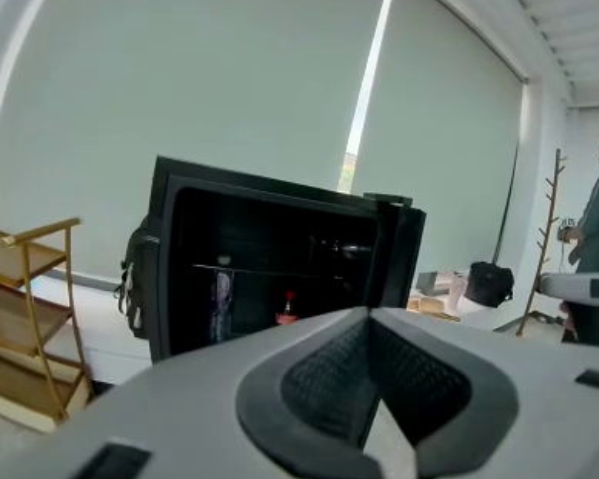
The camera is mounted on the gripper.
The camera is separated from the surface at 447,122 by 1183 mm.
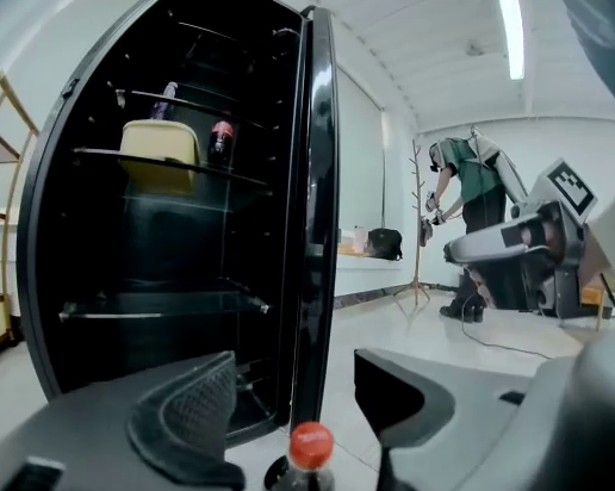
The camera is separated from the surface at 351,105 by 1784 mm.
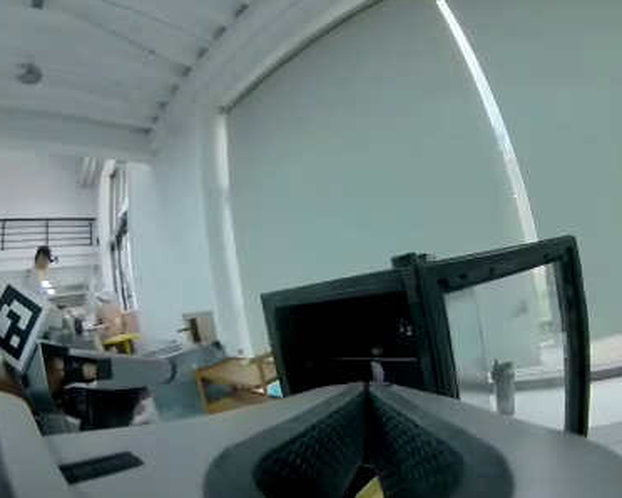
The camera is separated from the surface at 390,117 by 1087 mm.
